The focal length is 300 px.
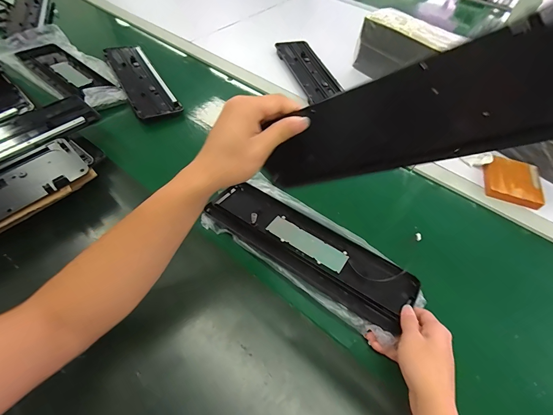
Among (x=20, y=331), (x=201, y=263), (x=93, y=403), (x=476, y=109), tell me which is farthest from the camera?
(x=201, y=263)

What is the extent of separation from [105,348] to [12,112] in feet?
1.62

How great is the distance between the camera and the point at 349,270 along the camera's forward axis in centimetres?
47.4

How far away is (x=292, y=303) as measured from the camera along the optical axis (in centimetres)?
44.4

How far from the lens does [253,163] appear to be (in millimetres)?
325

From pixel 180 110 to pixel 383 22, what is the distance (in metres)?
0.56

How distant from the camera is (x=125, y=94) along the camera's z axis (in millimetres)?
733

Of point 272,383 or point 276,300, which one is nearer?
point 272,383

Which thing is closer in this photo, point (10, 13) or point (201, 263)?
point (201, 263)

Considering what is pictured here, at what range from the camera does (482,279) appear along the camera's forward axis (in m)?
0.50

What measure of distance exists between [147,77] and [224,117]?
0.60 meters

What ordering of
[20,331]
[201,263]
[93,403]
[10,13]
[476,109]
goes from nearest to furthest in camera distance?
[476,109], [20,331], [93,403], [201,263], [10,13]

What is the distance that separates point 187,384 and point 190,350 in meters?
0.04

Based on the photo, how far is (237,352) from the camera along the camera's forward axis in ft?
1.32

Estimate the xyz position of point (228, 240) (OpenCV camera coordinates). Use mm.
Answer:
(-82, 56, 506)

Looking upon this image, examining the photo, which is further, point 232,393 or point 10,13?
point 10,13

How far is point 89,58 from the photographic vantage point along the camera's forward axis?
2.655ft

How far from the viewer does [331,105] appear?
0.969ft

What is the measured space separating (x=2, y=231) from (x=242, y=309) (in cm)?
38.9

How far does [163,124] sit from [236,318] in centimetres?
48.8

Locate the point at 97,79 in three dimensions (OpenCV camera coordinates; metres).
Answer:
(-0.466, -0.331, 0.774)

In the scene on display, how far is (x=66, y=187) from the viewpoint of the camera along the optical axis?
48.7 centimetres

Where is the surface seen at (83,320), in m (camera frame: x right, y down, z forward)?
(-0.206, 0.121, 0.319)
